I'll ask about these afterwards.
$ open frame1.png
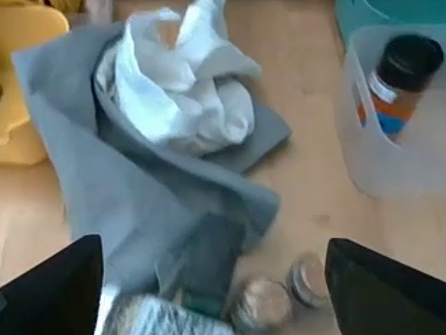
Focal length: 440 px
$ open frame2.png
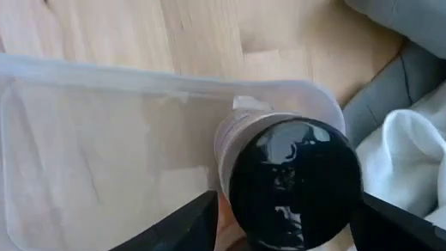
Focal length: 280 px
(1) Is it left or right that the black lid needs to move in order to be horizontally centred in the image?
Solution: Left
